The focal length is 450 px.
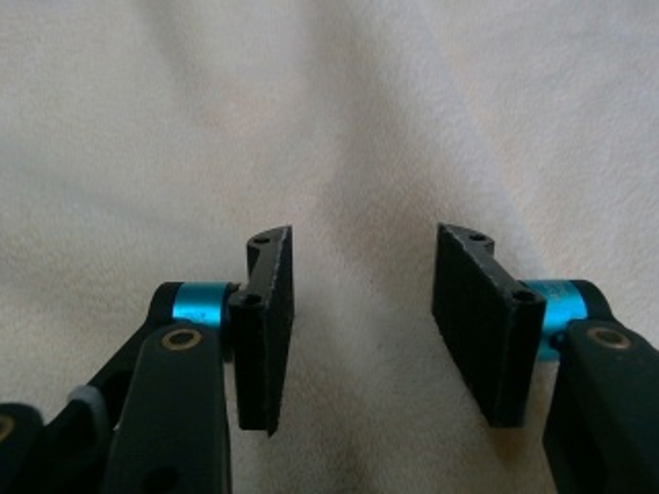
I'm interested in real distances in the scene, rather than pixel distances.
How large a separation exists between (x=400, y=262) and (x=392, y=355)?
2.8 cm

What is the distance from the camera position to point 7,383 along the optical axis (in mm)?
115

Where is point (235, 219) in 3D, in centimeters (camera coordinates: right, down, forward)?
(-3.0, -0.9, 14.1)

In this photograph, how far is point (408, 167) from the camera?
0.496 ft

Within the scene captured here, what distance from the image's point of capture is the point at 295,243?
137mm

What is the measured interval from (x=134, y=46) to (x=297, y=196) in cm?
10.5

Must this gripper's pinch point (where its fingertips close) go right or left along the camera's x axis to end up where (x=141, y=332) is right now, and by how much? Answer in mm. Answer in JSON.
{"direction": "left", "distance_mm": 38}

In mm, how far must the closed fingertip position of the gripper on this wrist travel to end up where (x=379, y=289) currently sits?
19

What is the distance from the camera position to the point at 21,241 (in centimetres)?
13.7

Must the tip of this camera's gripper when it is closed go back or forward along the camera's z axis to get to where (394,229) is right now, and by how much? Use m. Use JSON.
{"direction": "forward", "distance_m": 0.027}

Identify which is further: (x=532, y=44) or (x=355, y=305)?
(x=532, y=44)

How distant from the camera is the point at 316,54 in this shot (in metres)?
0.180

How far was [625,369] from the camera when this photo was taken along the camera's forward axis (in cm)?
6.1

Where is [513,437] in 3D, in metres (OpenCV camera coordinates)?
(0.037, 0.038, 0.090)

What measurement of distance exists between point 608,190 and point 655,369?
10.3 centimetres

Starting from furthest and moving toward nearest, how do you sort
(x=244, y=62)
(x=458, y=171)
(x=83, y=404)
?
1. (x=244, y=62)
2. (x=458, y=171)
3. (x=83, y=404)

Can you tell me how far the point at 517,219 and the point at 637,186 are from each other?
0.043 meters

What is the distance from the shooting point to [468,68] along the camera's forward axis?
6.91 inches

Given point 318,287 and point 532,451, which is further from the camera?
point 318,287

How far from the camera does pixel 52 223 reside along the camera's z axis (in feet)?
0.460

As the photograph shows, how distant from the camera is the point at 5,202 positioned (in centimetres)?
14.5

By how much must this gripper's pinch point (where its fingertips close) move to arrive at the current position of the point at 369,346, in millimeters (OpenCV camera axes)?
(5, 20, 8)

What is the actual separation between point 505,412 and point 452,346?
0.035 metres

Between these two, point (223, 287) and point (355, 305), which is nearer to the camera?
point (223, 287)

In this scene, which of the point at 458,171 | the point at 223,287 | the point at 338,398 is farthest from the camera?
the point at 458,171

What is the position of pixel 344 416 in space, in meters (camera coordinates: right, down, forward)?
(0.004, 0.042, 0.112)
